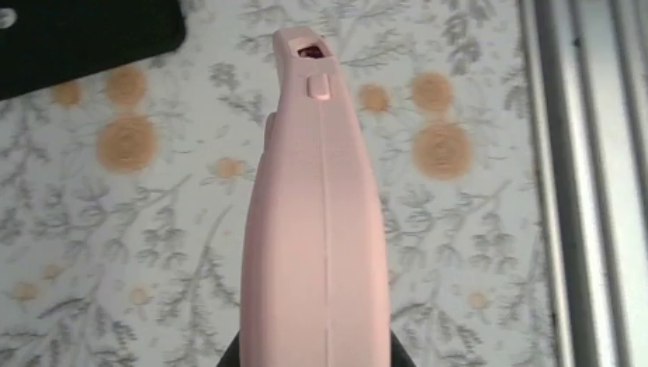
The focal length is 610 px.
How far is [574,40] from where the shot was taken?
1.391 feet

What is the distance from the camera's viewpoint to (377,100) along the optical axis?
0.404 meters

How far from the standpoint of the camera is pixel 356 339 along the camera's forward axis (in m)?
0.062

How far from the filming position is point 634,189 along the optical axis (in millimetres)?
398

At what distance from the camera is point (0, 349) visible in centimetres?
35.1

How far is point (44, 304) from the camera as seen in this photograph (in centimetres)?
35.9

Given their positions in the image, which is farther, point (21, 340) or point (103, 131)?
point (103, 131)

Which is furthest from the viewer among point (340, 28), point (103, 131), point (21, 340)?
point (340, 28)

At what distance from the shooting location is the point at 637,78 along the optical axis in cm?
41.8

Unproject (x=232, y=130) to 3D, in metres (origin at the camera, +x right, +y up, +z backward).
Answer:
(-0.060, 0.035, -0.392)

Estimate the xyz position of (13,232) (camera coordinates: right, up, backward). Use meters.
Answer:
(-0.190, -0.030, -0.367)

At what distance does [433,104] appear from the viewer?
406mm

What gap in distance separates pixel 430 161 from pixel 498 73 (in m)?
0.080

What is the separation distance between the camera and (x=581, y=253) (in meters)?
0.390

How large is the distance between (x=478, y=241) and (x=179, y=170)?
0.632 feet

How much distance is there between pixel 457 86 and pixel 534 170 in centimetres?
7.5

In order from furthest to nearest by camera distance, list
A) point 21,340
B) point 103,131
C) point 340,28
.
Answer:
point 340,28 → point 103,131 → point 21,340

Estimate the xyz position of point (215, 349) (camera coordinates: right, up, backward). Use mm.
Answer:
(-63, -96, -360)

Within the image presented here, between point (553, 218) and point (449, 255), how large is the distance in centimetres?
7.3

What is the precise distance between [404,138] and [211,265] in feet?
0.480

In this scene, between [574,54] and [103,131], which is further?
[574,54]

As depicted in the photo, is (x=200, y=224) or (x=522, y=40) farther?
(x=522, y=40)

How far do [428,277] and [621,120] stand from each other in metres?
0.171
